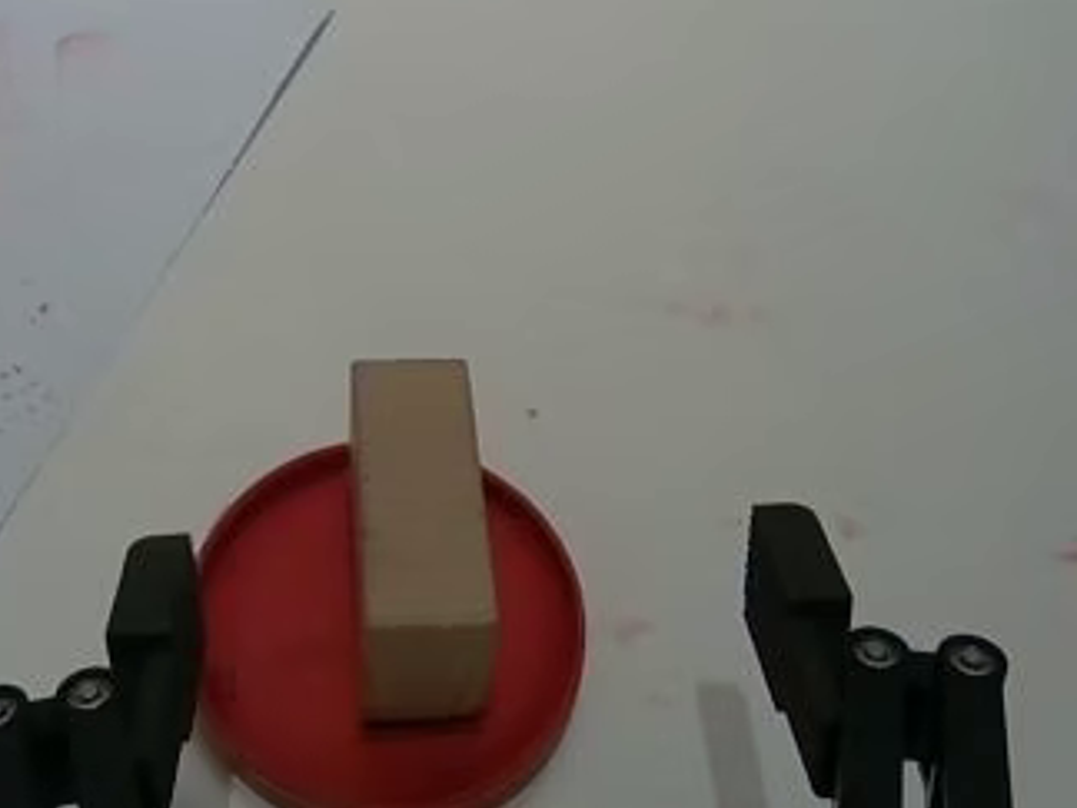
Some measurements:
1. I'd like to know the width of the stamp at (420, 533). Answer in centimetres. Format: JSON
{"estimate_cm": 2.0}
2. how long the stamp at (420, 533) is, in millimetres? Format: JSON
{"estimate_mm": 58}
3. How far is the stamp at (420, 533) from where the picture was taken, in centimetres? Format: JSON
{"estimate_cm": 20.0}
